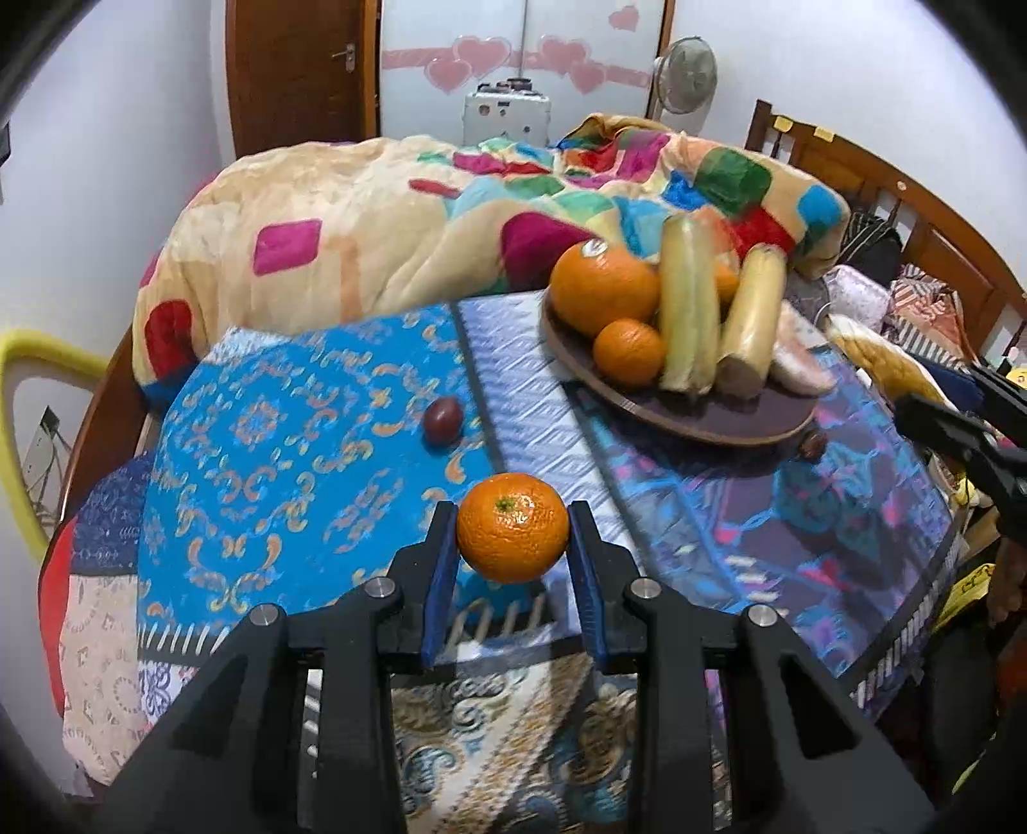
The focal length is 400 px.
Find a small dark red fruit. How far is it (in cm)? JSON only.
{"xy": [443, 418], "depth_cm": 18.2}
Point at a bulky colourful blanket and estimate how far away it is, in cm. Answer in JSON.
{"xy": [308, 235], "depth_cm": 39.8}
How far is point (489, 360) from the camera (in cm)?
23.0
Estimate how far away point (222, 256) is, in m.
0.392
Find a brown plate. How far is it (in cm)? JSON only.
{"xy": [725, 421], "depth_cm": 19.4}
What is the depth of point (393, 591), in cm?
7.6
